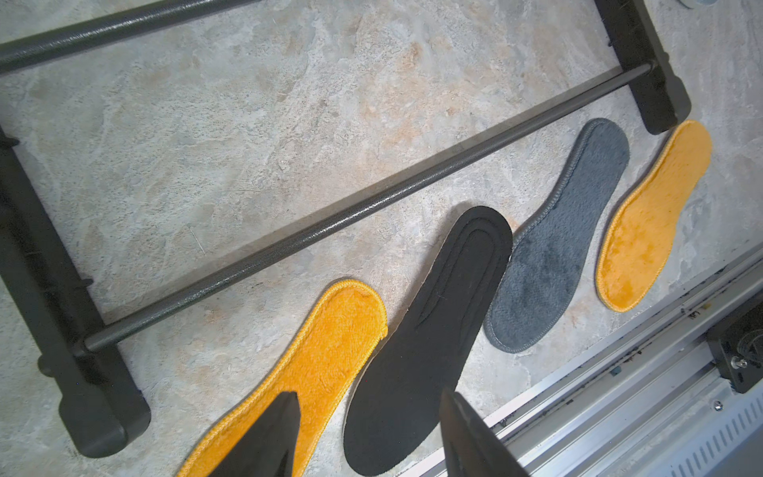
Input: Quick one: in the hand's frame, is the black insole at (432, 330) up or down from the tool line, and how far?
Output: 3.0 in down.
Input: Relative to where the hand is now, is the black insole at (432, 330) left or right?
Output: Right.
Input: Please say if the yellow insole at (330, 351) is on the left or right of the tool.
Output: Left.
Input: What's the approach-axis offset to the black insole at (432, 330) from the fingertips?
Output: Around 4.5 in.
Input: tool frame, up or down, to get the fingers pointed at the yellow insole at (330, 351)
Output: Down.
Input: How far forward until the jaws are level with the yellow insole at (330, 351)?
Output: Around 3.7 in.
